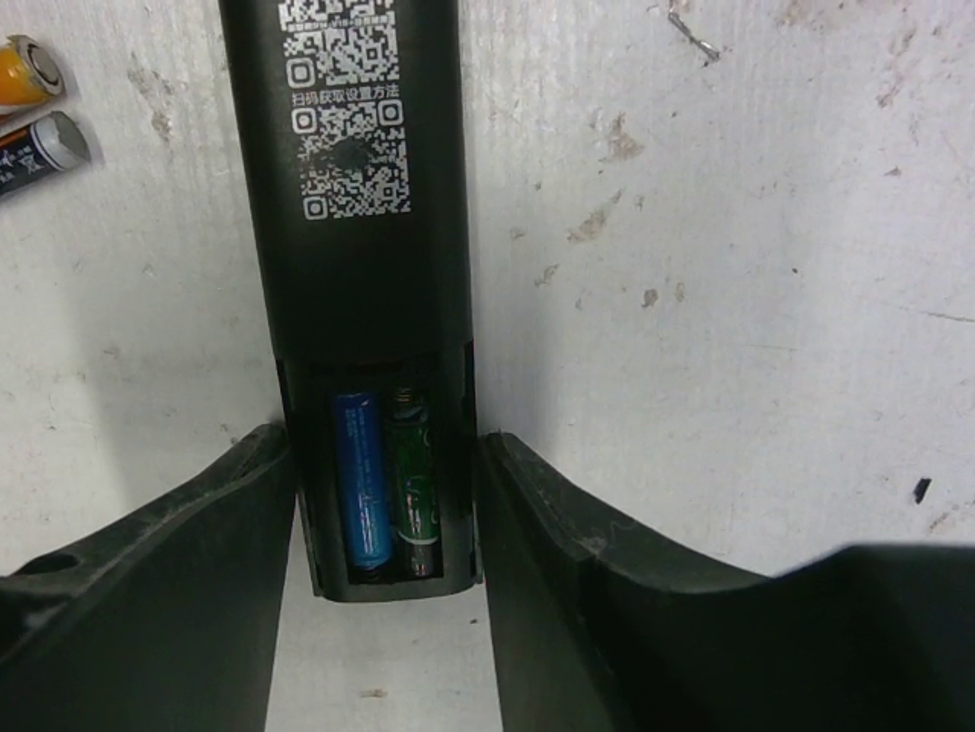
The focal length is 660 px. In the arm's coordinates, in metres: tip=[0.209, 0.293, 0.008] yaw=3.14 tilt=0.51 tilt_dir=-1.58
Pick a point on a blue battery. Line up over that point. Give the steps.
Blue battery: pixel (355, 407)
Where the gripper would land: (384, 445)
Offset right in the picture ≈ -0.005 m
Offset up in the picture ≈ 0.015 m
Picture right, in the arm's axes = (cos(yaw), sin(yaw)) = (cos(3.14), sin(3.14)) = (-1.000, 0.002)
Picture up, in the arm's axes = (-sin(yaw), cos(yaw)) = (-0.002, -1.000)
Move = offset right × picture right + offset up × picture up = -0.005 × (-1.000, 0.002) + 0.015 × (-0.002, -1.000) = (0.005, -0.015) m
Target = tip + move = (0.209, 0.293) + (0.005, -0.015) = (0.214, 0.278) m
Distance to move = √(0.005² + (-0.015)²) = 0.016 m
Already lined up (within 0.02 m)? 0.016 < 0.02, so yes
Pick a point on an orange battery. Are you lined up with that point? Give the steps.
Orange battery: pixel (0, 84)
Where the gripper would land: (384, 445)
Offset right in the picture ≈ -0.066 m
Offset up in the picture ≈ 0.075 m
Picture right, in the arm's axes = (cos(yaw), sin(yaw)) = (cos(3.14), sin(3.14)) = (-1.000, 0.002)
Picture up, in the arm's axes = (-sin(yaw), cos(yaw)) = (-0.002, -1.000)
Move = offset right × picture right + offset up × picture up = -0.066 × (-1.000, 0.002) + 0.075 × (-0.002, -1.000) = (0.066, -0.075) m
Target = tip + move = (0.209, 0.293) + (0.066, -0.075) = (0.275, 0.218) m
Distance to move = √(0.066² + (-0.075)²) = 0.100 m
Lined up (within 0.02 m)? 0.100 ≥ 0.02, so no
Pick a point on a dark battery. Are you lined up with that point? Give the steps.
Dark battery: pixel (37, 151)
Where the gripper would land: (384, 445)
Offset right in the picture ≈ -0.062 m
Offset up in the picture ≈ 0.064 m
Picture right, in the arm's axes = (cos(yaw), sin(yaw)) = (cos(3.14), sin(3.14)) = (-1.000, 0.002)
Picture up, in the arm's axes = (-sin(yaw), cos(yaw)) = (-0.002, -1.000)
Move = offset right × picture right + offset up × picture up = -0.062 × (-1.000, 0.002) + 0.064 × (-0.002, -1.000) = (0.062, -0.064) m
Target = tip + move = (0.209, 0.293) + (0.062, -0.064) = (0.271, 0.229) m
Distance to move = √(0.062² + (-0.064)²) = 0.089 m
Lined up (within 0.02 m)? 0.089 ≥ 0.02, so no
